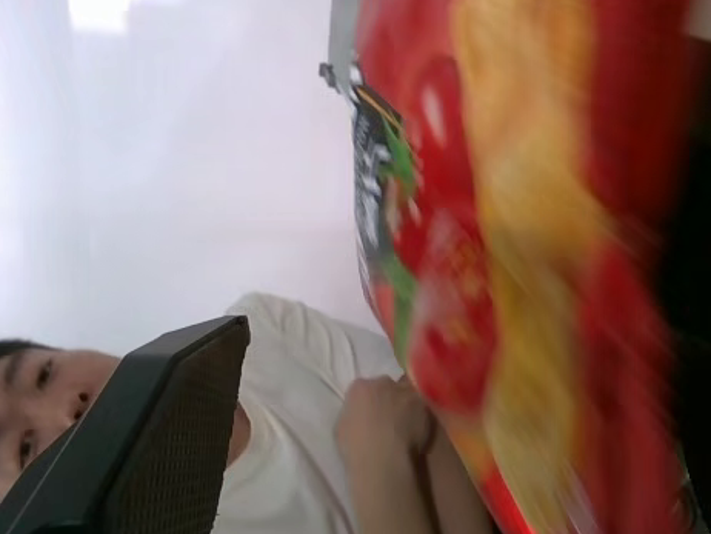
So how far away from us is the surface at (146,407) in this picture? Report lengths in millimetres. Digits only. 70
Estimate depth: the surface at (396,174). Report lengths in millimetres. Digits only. 148
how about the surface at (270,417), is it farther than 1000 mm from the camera no
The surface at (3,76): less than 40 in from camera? yes
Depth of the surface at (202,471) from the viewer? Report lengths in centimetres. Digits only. 8.3
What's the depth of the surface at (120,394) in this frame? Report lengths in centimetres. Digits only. 7.3
